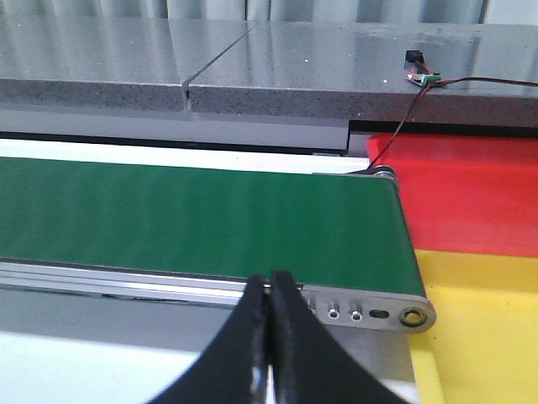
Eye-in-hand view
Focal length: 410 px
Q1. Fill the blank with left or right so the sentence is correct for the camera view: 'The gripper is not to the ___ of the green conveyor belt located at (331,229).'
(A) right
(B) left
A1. (A) right

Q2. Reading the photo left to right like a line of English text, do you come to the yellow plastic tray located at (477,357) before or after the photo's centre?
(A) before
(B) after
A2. (B) after

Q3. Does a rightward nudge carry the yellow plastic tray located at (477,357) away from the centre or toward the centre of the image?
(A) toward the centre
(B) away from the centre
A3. (B) away from the centre

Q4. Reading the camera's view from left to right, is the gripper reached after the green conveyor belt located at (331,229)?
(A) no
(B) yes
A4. (A) no

